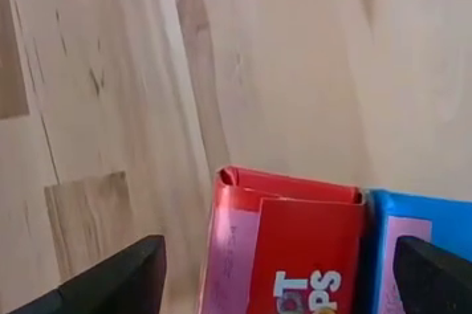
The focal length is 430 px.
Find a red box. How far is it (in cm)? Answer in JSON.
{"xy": [287, 220], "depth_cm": 11.2}
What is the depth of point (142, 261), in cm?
8.7
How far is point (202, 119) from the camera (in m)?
0.236
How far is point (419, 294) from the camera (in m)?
0.094
